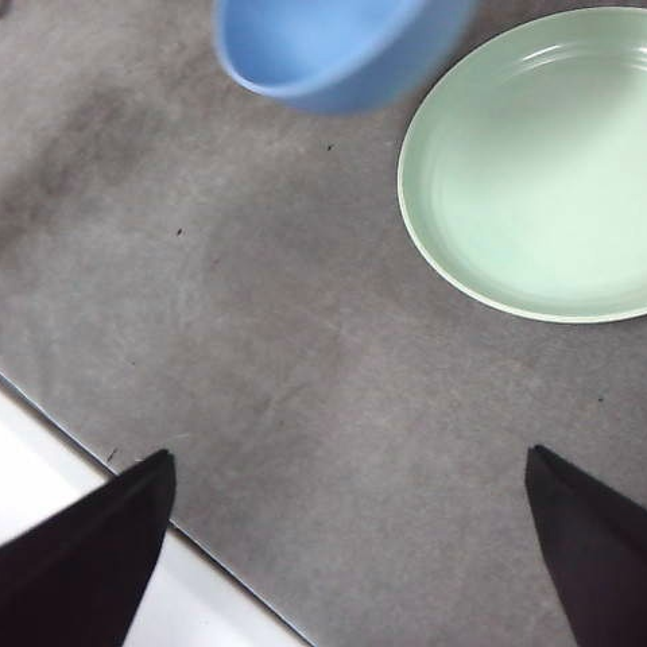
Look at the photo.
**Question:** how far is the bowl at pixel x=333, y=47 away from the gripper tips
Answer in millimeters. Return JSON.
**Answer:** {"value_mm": 316}

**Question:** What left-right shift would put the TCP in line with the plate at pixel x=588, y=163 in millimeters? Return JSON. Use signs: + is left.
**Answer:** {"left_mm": -137}

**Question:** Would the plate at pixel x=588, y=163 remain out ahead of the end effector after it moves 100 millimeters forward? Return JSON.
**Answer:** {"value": true}

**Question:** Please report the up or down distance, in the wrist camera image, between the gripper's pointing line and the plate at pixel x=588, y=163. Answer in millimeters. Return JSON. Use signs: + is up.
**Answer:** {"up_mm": 30}

